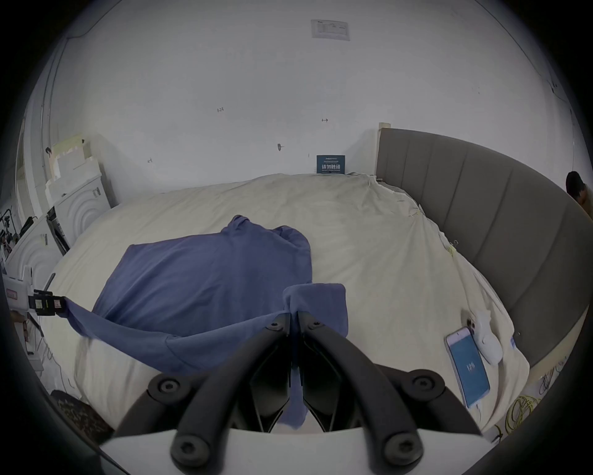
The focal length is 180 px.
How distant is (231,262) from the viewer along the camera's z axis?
1.254 feet

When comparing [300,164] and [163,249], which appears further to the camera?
[300,164]

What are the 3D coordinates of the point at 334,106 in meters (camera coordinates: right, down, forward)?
(0.214, -0.755, 0.815)

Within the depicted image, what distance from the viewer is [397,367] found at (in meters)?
0.190

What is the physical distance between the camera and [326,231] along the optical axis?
478mm

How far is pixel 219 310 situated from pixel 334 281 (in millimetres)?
231

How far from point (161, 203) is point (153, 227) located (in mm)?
323

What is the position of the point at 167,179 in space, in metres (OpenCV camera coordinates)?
(-0.950, -0.427, 1.015)

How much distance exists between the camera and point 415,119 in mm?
804

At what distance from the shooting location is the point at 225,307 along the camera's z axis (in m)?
0.293

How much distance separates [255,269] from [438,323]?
1.251 feet

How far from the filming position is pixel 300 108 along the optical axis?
82.5cm

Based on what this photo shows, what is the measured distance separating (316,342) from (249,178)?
1120 millimetres

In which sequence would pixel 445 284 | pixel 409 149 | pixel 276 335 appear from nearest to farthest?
pixel 276 335, pixel 445 284, pixel 409 149

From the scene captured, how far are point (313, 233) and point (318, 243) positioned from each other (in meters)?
0.045

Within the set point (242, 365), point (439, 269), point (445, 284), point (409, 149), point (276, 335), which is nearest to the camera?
point (242, 365)

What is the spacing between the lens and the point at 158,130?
0.805m

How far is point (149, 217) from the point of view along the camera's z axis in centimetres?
65.1

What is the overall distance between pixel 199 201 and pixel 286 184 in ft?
1.431

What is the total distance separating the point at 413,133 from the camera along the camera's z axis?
520 millimetres

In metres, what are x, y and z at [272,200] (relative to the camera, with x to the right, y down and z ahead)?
(-0.095, -0.145, 0.670)

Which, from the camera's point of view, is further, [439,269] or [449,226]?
[449,226]

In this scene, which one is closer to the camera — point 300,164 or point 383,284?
point 383,284
